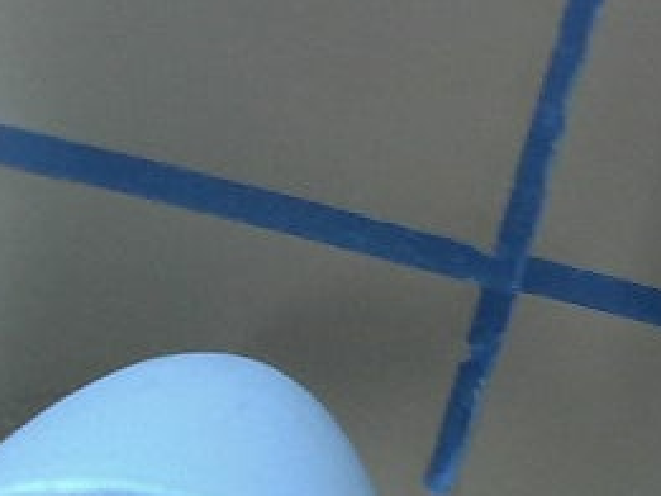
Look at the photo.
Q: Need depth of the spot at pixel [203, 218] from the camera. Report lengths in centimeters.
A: Close to 30.2 cm.
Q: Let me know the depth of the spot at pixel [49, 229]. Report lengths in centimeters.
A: The spot at pixel [49, 229] sits about 29.8 cm away.
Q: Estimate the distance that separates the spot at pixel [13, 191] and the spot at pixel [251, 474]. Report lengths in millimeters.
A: approx 165 mm
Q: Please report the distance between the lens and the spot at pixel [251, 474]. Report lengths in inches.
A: The depth is 6.0 in.
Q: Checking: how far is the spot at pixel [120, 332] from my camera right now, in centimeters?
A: The spot at pixel [120, 332] sits about 30.1 cm away.
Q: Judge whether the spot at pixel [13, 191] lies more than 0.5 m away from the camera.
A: no
